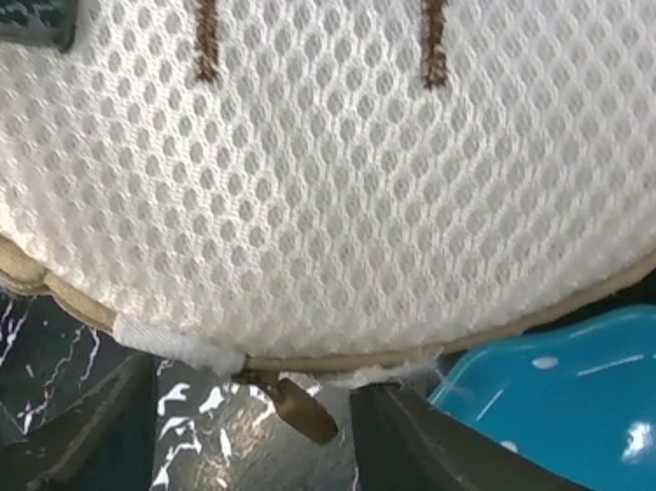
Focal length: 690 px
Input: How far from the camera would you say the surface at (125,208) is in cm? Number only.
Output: 11.8
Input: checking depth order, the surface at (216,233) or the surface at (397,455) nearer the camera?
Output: surface at (397,455)
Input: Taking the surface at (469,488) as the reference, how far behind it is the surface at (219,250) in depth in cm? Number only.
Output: 4.3
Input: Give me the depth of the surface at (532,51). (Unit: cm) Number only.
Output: 12.0
